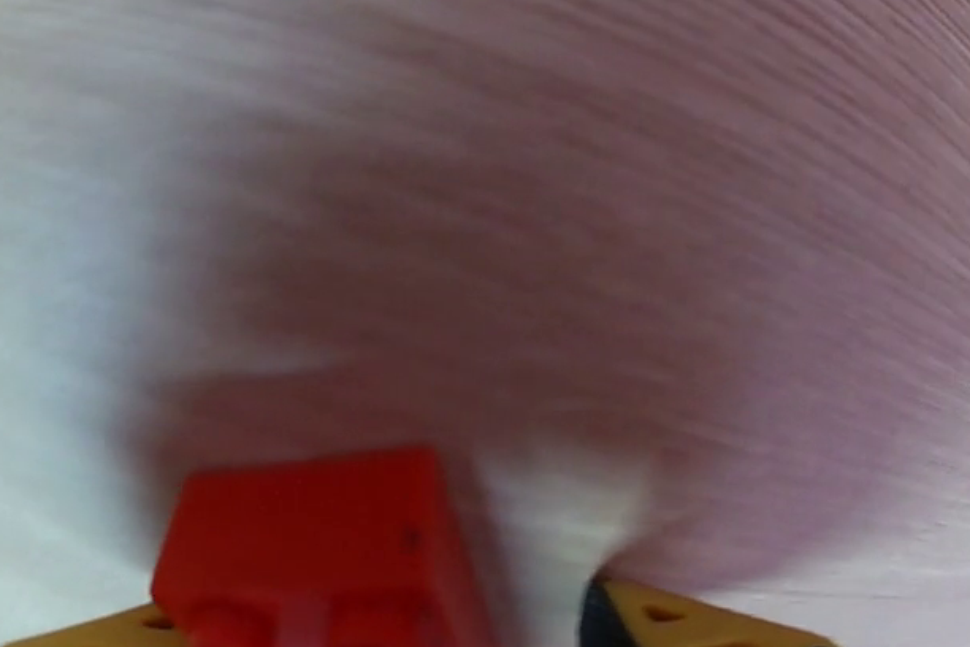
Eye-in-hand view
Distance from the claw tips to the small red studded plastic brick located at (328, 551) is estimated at 3.6 cm.
